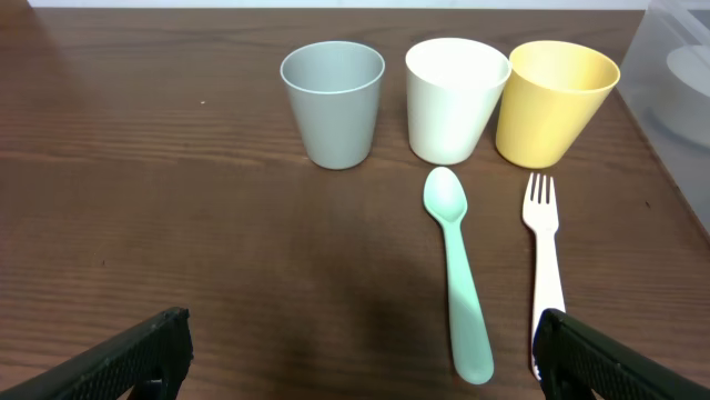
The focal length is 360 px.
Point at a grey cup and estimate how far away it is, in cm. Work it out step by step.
Position in the image: (331, 70)
Opposite edges: (316, 164), (337, 41)
Size in pixels = √((337 − 316)² + (164 − 41)²) = 125 px
True size ≈ 10.1 cm
Distance = focal length × true size ÷ size in pixels = 360 × 10.1 ÷ 125 = 29.1 cm
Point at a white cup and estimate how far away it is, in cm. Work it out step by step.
Position in the image: (457, 67)
Opposite edges: (458, 39), (458, 161)
Size in pixels = 161 − 39 = 122 px
True size ≈ 9.9 cm
Distance = focal length × true size ÷ size in pixels = 360 × 9.9 ÷ 122 = 29.2 cm
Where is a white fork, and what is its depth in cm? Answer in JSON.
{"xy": [538, 205], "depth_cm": 28.0}
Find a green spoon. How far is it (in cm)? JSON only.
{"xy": [445, 196], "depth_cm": 28.1}
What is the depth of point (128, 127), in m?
0.358
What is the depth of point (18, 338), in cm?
22.0
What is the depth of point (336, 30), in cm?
49.7
